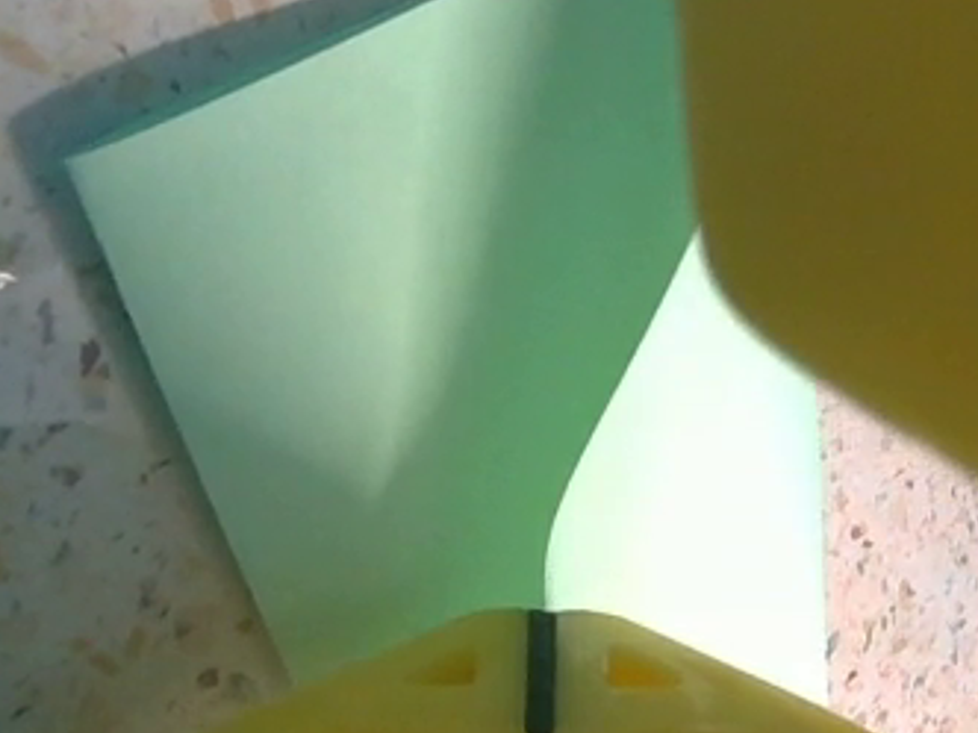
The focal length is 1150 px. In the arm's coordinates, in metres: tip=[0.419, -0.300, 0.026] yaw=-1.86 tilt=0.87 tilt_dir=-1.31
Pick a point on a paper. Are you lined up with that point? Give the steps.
Paper: pixel (419, 295)
Spot straight below the gripper: (433, 607)
Gap right in the image ≈ -0.002 m
Gap up in the image ≈ 0.029 m
Image right, in the arm's axes = (cos(yaw), sin(yaw)) = (cos(-1.86), sin(-1.86)) = (-0.285, -0.958)
Image up, in the arm's axes = (-sin(yaw), cos(yaw)) = (0.958, -0.285)
Move = gap right × image right + gap up × image up = -0.002 × (-0.285, -0.958) + 0.029 × (0.958, -0.285) = (0.028, -0.006) m
New position = tip + move = (0.419, -0.300) + (0.028, -0.006) = (0.447, -0.306) m
Distance to move = √(0.028² + (-0.006)²) = 0.029 m
Lined up (within 0.02 m)? 0.029 ≥ 0.02, so no
